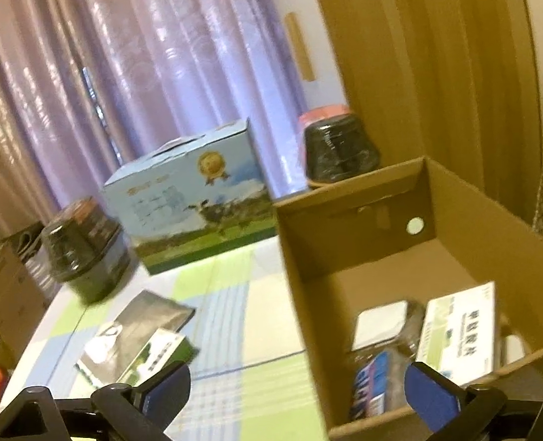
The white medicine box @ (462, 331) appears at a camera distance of 28.0 cm.
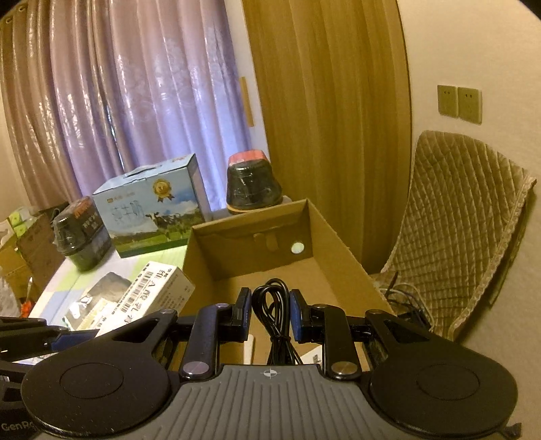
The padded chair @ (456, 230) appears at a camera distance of 53.8 cm.
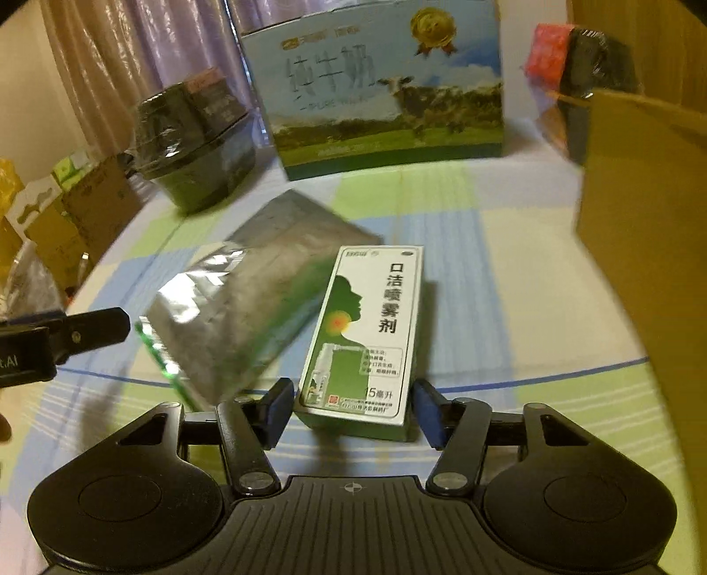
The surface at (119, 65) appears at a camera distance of 90.9 cm.
